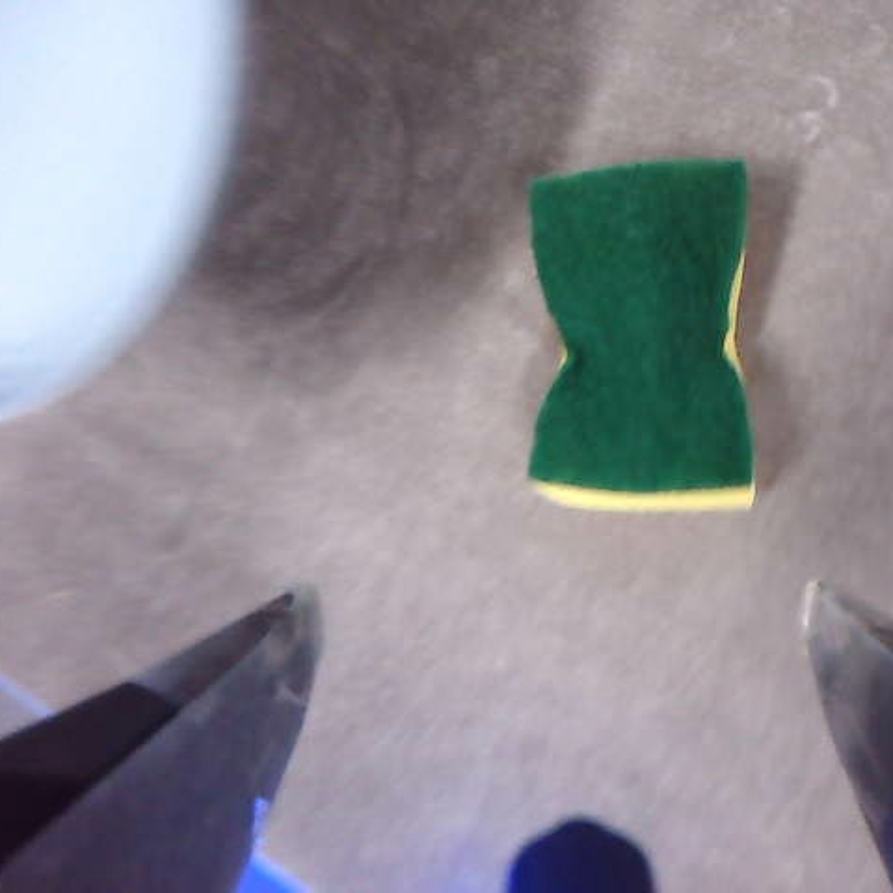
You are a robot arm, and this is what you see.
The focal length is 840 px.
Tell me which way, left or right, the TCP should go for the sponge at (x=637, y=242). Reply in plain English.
My answer: right.
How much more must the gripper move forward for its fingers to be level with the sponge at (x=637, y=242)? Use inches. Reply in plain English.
Roughly 5.5 inches ahead of the tips.
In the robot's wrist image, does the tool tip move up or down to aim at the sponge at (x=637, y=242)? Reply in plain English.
Up in the wrist-cam view.
